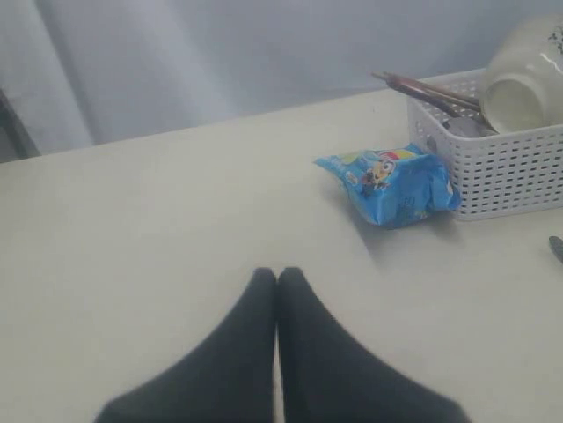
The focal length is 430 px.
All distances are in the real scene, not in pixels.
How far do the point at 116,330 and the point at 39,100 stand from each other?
652 mm

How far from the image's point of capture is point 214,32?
738 millimetres

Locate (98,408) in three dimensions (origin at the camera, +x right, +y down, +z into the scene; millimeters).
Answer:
(-127, 152, 308)

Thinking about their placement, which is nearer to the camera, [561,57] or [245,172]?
[561,57]

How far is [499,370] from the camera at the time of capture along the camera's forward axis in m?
0.290

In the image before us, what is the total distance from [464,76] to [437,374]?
0.345 metres

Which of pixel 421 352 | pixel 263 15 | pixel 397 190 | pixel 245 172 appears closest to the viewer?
pixel 421 352

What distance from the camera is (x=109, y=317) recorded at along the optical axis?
382 mm

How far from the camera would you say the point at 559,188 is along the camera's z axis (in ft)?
1.322

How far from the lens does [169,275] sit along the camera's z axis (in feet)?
1.366

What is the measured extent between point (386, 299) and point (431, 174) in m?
0.122

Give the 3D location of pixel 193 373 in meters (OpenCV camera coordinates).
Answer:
(-0.013, 0.027, 0.066)

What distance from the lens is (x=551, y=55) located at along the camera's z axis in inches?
14.08

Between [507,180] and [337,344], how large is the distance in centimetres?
37.3

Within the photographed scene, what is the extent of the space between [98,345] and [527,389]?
315 millimetres

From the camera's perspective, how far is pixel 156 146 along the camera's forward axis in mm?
677

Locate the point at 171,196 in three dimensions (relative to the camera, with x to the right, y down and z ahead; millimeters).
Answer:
(-135, 5, 541)

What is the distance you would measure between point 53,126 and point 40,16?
22.9 centimetres

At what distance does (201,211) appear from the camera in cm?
50.3

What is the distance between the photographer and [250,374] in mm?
66

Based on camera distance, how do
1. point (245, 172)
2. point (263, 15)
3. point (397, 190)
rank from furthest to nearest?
point (263, 15) > point (245, 172) > point (397, 190)

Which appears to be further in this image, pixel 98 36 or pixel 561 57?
pixel 98 36

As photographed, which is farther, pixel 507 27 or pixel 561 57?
pixel 507 27
